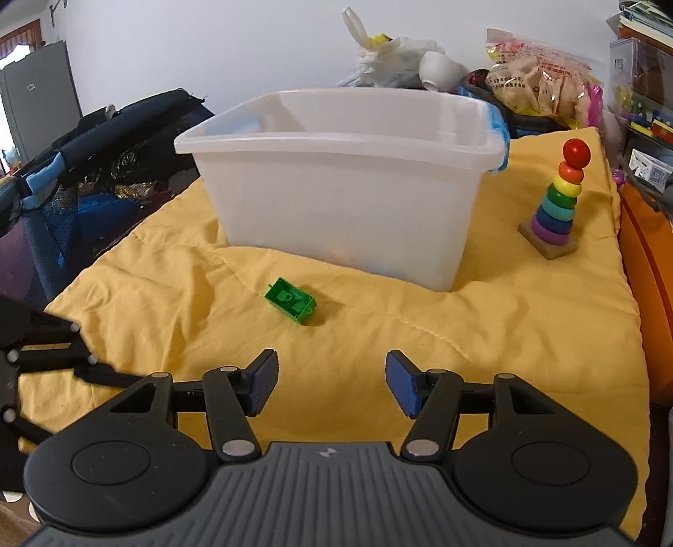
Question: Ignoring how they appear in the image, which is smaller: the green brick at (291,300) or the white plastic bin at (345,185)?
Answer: the green brick

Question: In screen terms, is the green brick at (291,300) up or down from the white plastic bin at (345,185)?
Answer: down

